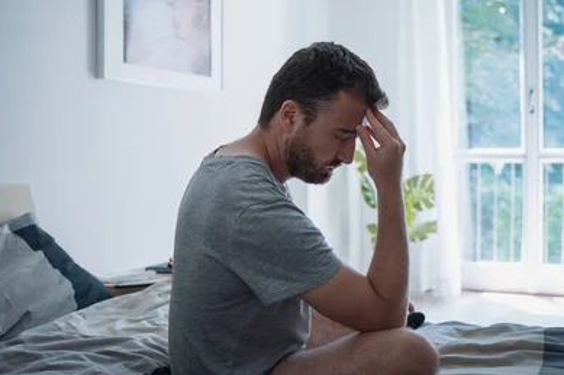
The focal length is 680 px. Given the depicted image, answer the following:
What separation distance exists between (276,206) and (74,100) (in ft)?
4.88

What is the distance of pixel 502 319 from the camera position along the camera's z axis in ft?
11.9

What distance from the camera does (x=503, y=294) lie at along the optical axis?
14.0 ft

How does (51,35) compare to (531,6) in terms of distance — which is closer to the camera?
(51,35)

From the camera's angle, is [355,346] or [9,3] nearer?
[355,346]

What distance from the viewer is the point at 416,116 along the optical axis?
13.9 ft

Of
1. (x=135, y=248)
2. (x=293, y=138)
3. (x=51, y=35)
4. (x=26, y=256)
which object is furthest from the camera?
(x=135, y=248)

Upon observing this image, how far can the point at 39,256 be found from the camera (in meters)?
1.87

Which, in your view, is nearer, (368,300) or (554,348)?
(368,300)

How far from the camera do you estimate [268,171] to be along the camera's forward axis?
4.16 ft

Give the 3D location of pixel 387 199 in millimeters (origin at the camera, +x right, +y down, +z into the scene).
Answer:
(207, 22, 1335)

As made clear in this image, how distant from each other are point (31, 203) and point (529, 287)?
10.4 ft

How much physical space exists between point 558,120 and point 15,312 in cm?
359

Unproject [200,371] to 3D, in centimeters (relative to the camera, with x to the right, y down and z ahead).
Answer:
(-15, 33, 123)

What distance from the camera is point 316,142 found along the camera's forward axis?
1377mm

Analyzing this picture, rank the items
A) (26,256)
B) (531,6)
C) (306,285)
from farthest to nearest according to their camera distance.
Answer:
(531,6), (26,256), (306,285)

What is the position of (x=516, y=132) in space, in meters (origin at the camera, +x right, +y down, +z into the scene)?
(1.49, -0.35, 4.33)

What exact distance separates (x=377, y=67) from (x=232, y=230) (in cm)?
336

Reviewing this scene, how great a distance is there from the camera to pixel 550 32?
4239 mm

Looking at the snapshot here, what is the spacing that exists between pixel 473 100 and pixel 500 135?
284 millimetres

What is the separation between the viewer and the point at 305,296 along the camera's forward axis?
1.17 m

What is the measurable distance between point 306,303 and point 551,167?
11.4 feet

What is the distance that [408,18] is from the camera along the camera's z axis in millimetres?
4239
